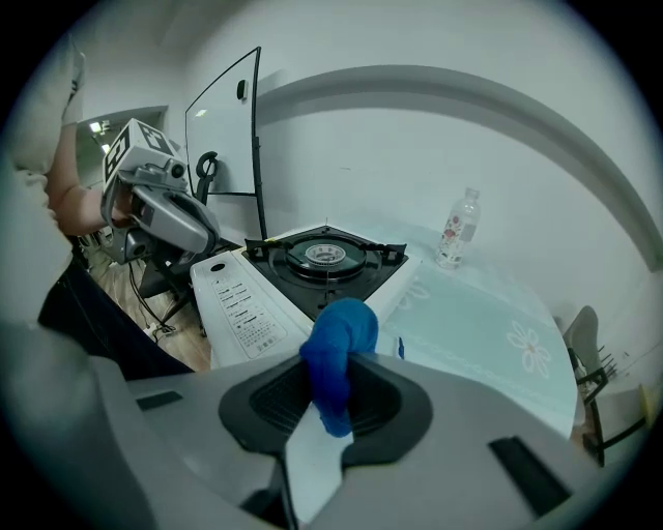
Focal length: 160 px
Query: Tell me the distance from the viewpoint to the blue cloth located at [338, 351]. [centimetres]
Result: 8.6
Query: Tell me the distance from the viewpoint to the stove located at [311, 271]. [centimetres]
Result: 20.2
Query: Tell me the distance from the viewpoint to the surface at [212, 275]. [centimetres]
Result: 18.8
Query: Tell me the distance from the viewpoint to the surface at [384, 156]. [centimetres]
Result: 67.1
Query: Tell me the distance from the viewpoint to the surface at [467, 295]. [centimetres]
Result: 30.6
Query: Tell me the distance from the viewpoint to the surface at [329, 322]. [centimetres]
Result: 10.1
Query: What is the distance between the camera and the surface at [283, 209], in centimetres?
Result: 114.4
